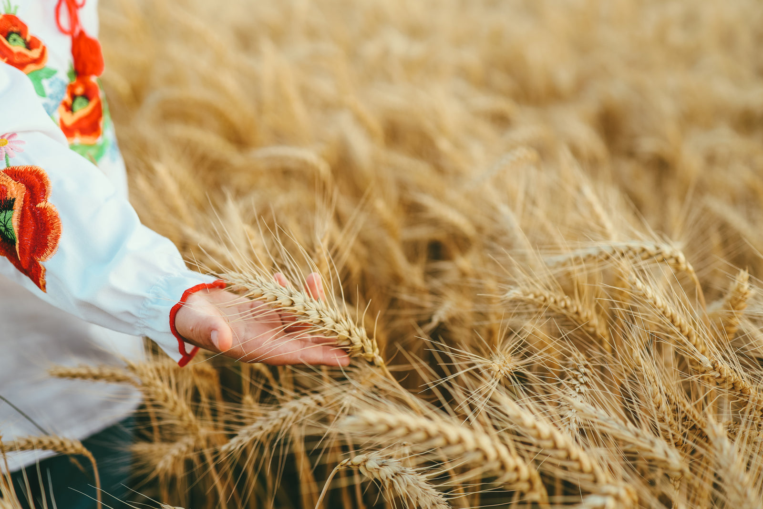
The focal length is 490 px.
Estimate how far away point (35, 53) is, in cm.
37.8
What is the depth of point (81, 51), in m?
0.415
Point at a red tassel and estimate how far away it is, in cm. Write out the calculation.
Pixel: (87, 55)
Edges: (79, 30), (92, 76)
Apparent span = sqrt((92 - 79)^2 + (76 - 30)^2) = 48 px
True span: about 4.0 cm
Distance from the camera = focal length * true span / apparent span = 490 * 4.0 / 48 = 40.8 cm
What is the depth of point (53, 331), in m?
0.428
